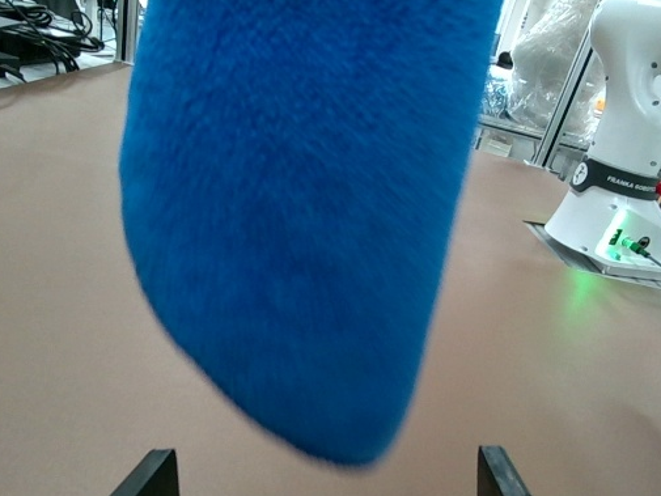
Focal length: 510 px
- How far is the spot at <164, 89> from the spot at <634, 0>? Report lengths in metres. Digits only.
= 0.775
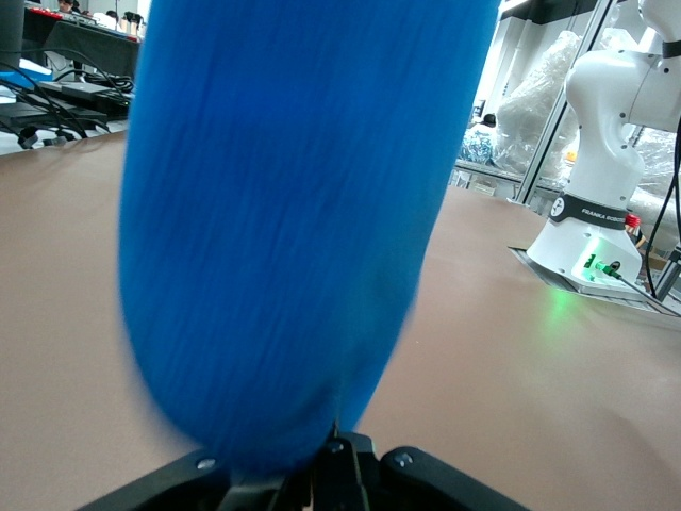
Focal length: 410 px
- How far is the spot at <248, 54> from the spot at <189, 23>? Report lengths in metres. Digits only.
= 0.013
